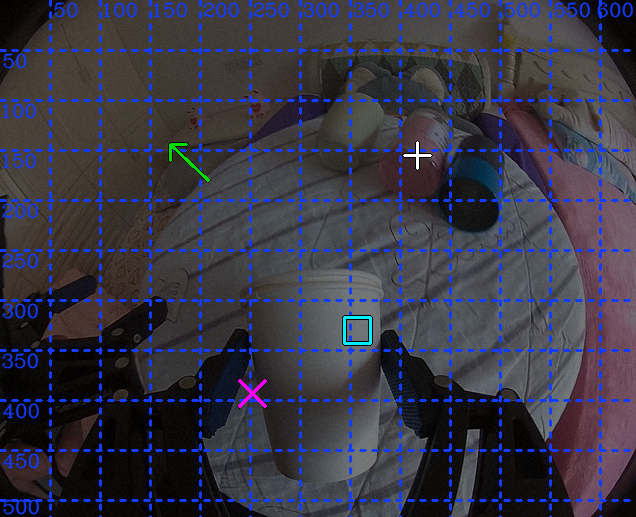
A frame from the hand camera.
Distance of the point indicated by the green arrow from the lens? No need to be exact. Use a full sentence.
Looking through the camera, the point indicated by the green arrow is about 123cm away.

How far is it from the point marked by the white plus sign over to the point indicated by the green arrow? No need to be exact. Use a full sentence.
The distance separating the point marked by the white plus sign and the point indicated by the green arrow is roughly 162cm.

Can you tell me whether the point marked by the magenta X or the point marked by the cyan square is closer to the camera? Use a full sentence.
Of the point marked by the magenta X and the point marked by the cyan square, the one in front from the camera's view is the point marked by the cyan square.

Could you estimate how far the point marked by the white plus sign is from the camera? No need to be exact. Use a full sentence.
The camera is separated from the point marked by the white plus sign by 20cm.

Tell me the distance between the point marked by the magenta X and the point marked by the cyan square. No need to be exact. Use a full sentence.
A straight line from the point marked by the magenta X to the point marked by the cyan square would be 13cm long.

